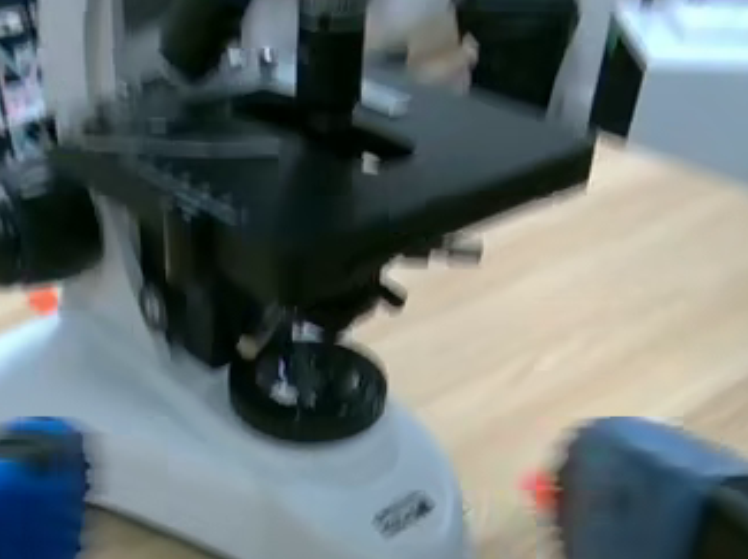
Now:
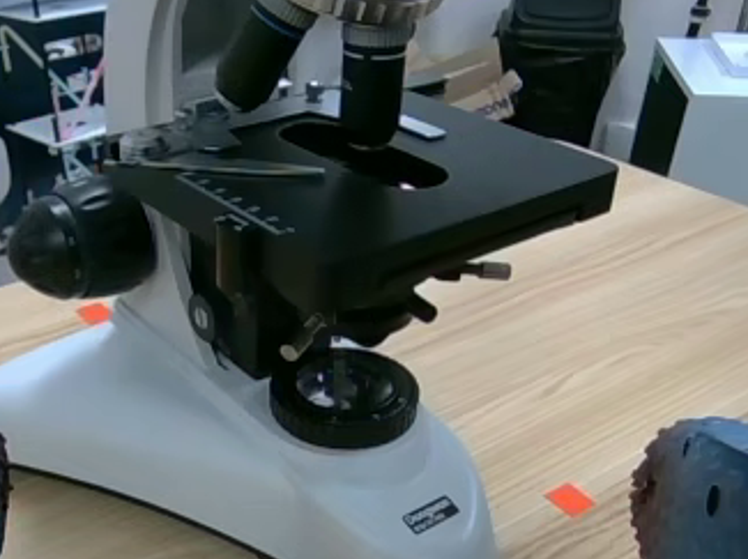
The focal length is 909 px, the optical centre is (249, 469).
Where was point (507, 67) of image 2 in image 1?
[464, 34]
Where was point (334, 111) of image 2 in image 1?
[290, 88]
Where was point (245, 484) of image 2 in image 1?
[205, 486]
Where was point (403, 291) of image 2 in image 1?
[369, 275]
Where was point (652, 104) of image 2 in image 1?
[609, 72]
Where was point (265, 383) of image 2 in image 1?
[223, 377]
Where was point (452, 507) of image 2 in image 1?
[424, 504]
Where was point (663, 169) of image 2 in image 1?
[622, 140]
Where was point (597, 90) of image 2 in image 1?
[553, 58]
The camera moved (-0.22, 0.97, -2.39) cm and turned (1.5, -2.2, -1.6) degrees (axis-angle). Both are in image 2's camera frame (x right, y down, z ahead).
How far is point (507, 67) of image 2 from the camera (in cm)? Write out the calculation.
Match in image 1: (464, 34)
Lens distortion: small
Corrected for the turn = (464, 34) rotated by (-1.5, 2.2, 1.6) degrees = (510, 65)
Parallax in x = 510 - 507 = 3 px, too small to triangulate
Depth ~ 225.6 cm
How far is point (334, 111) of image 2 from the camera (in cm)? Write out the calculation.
Match in image 1: (290, 88)
Lens distortion: small
Corrected for the turn = (290, 88) rotated by (-1.5, 2.2, 1.6) degrees = (335, 116)
Parallax in y = 116 - 111 = 5 px, too small to triangulate
Depth ~ 36.7 cm
